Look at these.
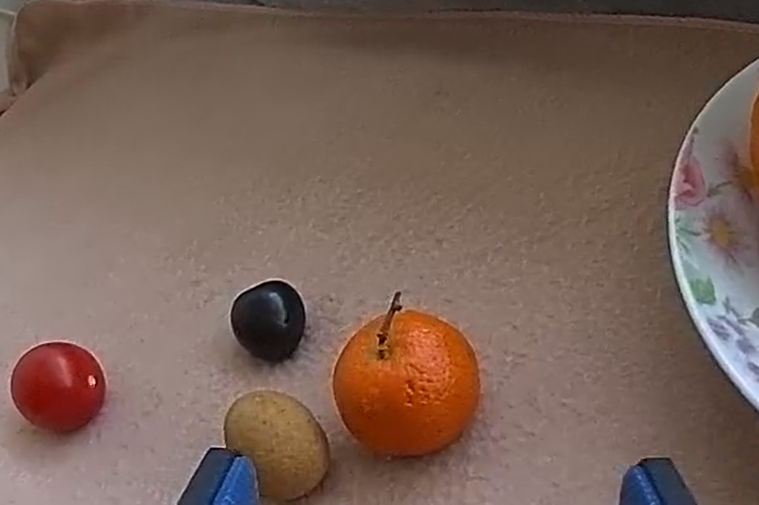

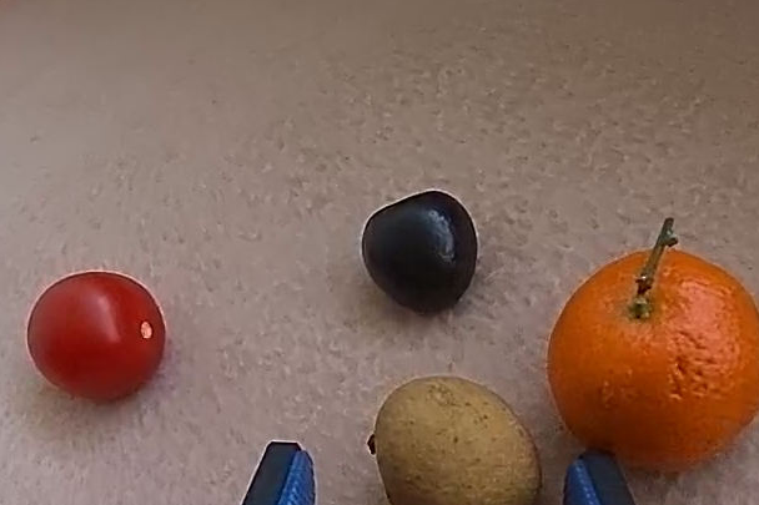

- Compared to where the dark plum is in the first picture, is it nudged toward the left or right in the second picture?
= right
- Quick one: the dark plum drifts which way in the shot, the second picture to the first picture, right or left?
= left
